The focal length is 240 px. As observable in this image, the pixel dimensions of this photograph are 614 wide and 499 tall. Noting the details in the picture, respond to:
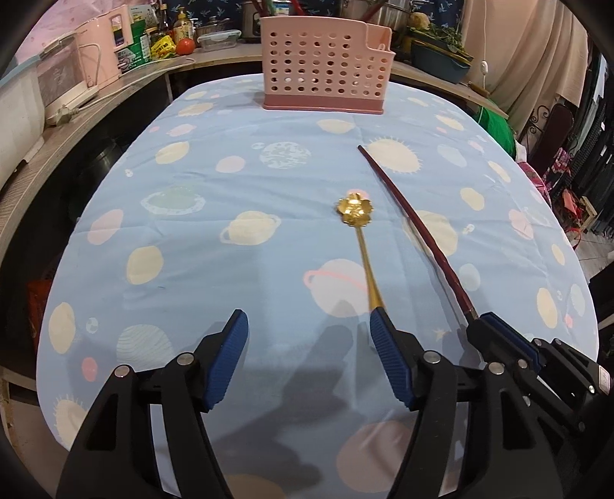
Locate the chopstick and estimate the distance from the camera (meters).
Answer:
(425, 231), 0.175 meters

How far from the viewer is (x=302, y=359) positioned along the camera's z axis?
12.2 centimetres

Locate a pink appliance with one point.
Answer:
(104, 46)

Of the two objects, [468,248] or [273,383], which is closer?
[273,383]

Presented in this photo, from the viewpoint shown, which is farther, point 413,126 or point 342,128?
point 413,126

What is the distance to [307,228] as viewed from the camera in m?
0.175

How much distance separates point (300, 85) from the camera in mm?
270

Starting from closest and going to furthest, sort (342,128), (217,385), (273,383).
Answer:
(217,385) → (273,383) → (342,128)

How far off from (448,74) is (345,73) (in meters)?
0.607

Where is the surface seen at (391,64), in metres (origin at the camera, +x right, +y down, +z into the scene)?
(0.118, -0.262, 0.243)

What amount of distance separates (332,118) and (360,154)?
93 millimetres

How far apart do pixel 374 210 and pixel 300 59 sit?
0.762ft

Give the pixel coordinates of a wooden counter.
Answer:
(127, 81)

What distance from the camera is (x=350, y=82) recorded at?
10.52 inches

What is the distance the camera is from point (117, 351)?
11.0 cm

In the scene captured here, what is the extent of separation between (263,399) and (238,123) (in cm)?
30.0

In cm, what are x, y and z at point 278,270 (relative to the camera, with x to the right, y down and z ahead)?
(-1.9, 1.4, 15.4)

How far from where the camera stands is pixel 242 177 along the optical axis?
204 millimetres

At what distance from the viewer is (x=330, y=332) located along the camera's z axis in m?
0.132

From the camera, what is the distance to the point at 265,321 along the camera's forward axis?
5.28 inches
